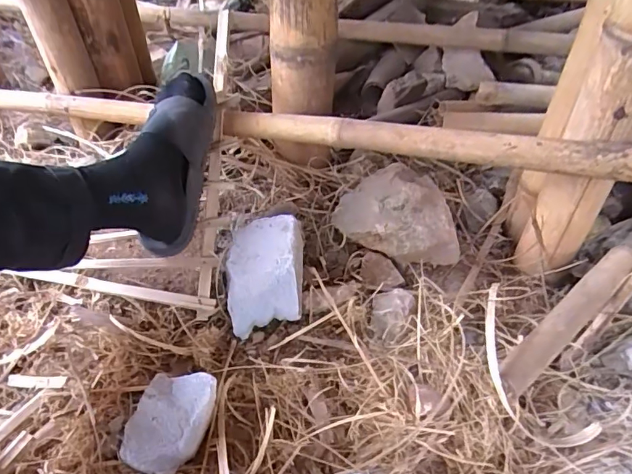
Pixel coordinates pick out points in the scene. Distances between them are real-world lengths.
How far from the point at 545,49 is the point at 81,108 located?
1009 mm

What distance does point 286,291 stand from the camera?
0.64m

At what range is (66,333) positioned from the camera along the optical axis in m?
0.60

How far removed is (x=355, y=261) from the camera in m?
0.75

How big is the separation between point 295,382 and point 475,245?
1.389 ft

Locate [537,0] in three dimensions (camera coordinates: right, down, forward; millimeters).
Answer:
(903, -967, 2118)

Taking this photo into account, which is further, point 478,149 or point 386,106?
point 386,106

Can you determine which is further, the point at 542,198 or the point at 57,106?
the point at 57,106

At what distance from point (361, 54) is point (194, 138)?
30.39 inches

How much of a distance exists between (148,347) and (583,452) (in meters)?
0.53

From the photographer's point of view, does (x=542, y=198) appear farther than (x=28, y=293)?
Yes

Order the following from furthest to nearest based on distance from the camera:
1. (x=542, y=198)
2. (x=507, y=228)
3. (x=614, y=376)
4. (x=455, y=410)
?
(x=507, y=228), (x=542, y=198), (x=614, y=376), (x=455, y=410)

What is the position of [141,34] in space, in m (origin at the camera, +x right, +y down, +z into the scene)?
(-0.447, -0.515, 1.234)

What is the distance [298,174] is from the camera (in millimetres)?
850

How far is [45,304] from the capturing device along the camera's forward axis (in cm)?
64.8

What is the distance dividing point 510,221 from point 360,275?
0.30m

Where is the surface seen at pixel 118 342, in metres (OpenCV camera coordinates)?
(-0.246, 0.131, 0.577)

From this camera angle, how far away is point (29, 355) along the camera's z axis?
0.57 meters

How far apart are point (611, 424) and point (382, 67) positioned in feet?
3.30

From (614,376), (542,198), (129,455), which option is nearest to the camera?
(129,455)

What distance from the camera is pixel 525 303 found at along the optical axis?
0.73m

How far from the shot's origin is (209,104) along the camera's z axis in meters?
0.74

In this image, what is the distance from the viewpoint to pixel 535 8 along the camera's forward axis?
7.020 feet
